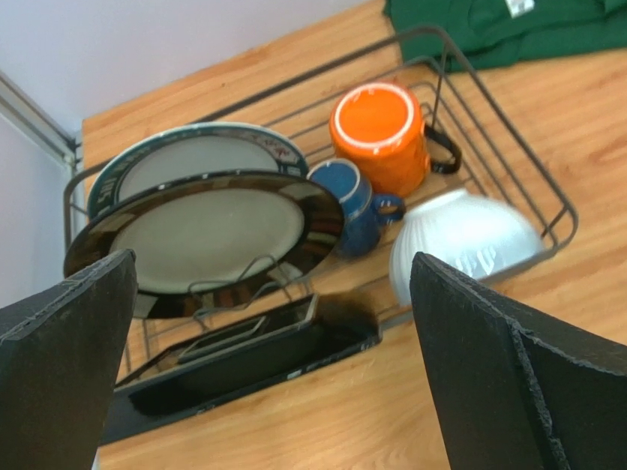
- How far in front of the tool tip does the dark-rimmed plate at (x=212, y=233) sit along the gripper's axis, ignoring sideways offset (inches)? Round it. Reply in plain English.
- Approximately 6 inches.
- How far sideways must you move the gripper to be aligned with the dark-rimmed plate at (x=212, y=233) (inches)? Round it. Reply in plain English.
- 2 inches to the left.
